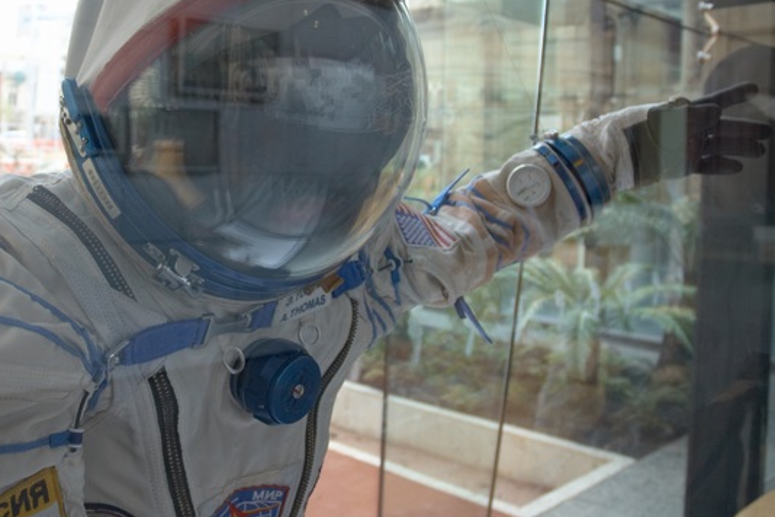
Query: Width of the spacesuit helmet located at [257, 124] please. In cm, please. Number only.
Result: 30.7
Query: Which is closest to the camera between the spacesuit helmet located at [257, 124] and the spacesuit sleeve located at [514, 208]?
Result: spacesuit helmet
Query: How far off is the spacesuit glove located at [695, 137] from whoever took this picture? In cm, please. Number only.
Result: 127.3
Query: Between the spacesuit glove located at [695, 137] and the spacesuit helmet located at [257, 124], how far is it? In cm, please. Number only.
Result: 58.5
